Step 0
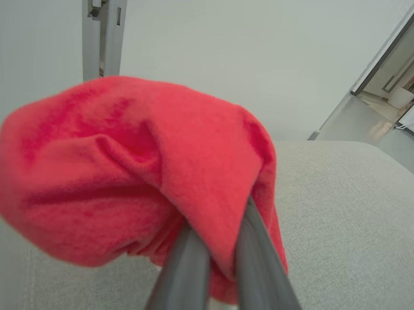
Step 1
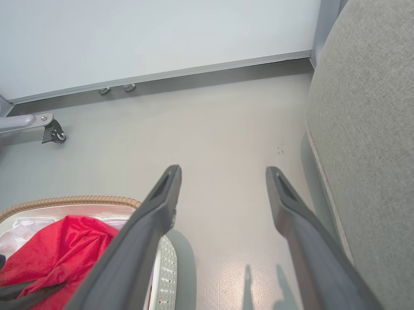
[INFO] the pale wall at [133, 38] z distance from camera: 51.1 cm.
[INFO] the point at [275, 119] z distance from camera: 51.1 cm.
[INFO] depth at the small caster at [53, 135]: 58.7 cm.
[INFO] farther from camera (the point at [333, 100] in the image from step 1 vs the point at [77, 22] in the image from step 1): The point at [77, 22] in the image from step 1.
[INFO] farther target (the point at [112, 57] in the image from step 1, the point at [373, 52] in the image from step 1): The point at [112, 57] in the image from step 1.
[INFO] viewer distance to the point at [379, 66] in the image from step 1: 16.6 cm.
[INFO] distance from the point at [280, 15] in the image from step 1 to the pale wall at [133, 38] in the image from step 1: 34.8 cm.
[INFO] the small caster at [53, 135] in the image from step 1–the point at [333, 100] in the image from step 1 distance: 66.7 cm.
